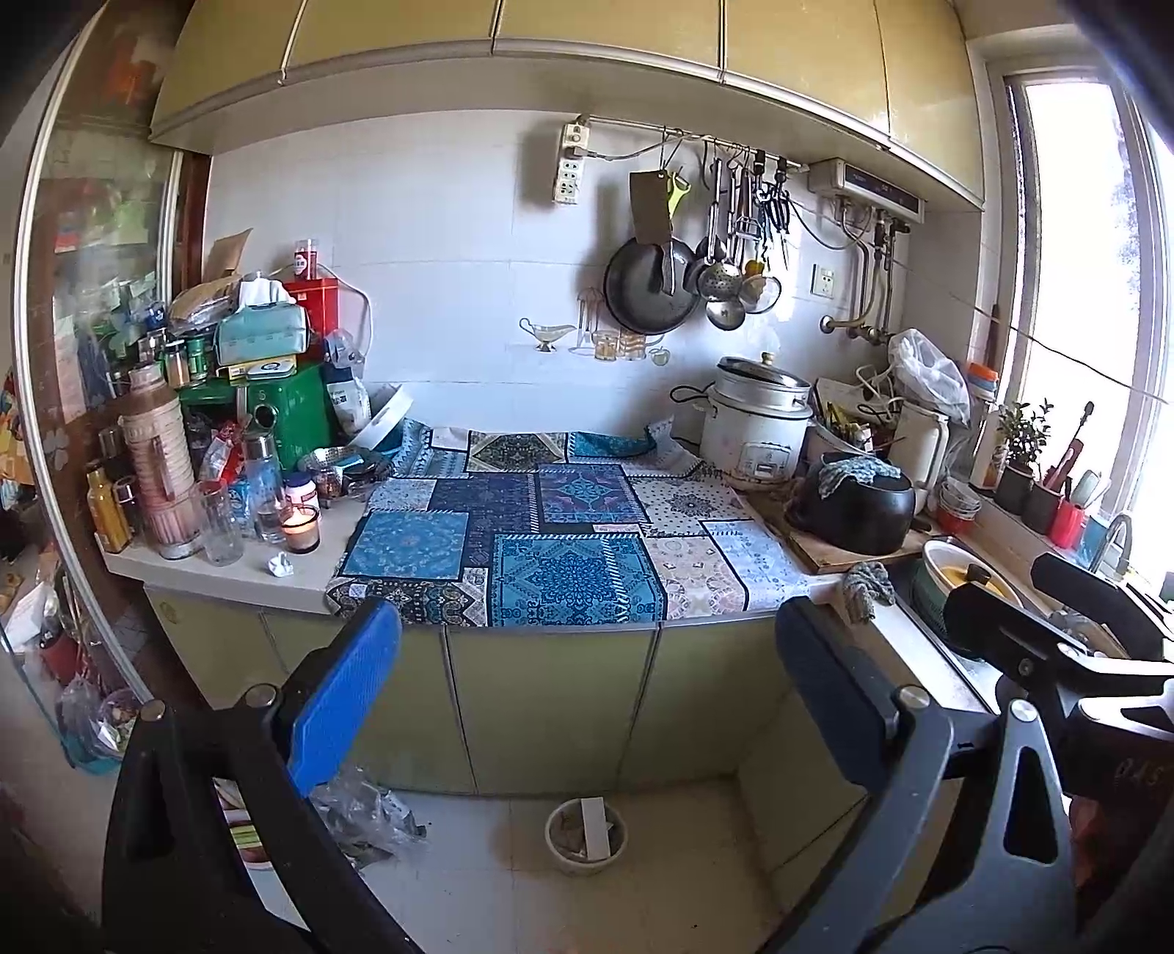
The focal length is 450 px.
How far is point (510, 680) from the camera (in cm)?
69.6
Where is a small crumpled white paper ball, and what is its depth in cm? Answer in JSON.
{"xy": [281, 566], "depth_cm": 56.4}
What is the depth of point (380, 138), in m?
0.745
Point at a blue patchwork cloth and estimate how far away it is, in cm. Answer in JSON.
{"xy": [558, 544], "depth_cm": 74.2}
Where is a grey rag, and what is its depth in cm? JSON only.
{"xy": [870, 588], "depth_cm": 63.6}
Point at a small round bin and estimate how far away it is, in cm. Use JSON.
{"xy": [585, 835], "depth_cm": 73.9}
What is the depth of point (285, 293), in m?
0.736
